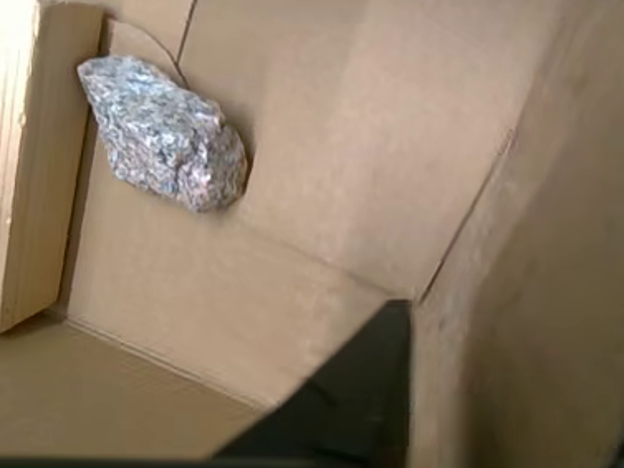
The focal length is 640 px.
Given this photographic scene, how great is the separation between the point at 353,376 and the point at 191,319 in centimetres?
20.8

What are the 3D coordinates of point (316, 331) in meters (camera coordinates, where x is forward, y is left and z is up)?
(0.264, -0.002, -0.040)

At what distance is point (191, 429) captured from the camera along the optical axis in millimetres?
240

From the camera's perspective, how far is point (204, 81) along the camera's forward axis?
0.252 meters

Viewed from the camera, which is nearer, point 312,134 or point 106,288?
point 312,134

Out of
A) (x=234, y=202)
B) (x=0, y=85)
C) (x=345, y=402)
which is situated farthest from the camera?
(x=234, y=202)

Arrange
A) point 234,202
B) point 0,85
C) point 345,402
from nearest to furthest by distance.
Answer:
point 345,402 < point 0,85 < point 234,202

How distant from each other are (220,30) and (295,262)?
94 millimetres

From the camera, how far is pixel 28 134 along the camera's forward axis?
23.5 cm

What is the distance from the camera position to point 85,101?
10.22 inches

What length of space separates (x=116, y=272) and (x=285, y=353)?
0.255 feet

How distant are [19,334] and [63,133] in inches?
3.22

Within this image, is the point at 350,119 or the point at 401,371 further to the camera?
the point at 350,119

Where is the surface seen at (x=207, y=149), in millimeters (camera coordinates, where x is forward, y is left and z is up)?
(223, 35, 29)

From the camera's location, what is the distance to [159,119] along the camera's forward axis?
0.224 meters

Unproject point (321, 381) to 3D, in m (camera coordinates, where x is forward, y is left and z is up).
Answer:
(0.075, -0.001, -0.017)

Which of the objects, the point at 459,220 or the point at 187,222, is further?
the point at 187,222

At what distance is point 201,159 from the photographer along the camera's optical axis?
225mm

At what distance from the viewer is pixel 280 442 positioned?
62mm

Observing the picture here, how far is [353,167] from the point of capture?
9.64 inches

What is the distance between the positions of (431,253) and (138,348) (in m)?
0.131

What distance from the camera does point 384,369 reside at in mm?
77

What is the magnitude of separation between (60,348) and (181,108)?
110 mm
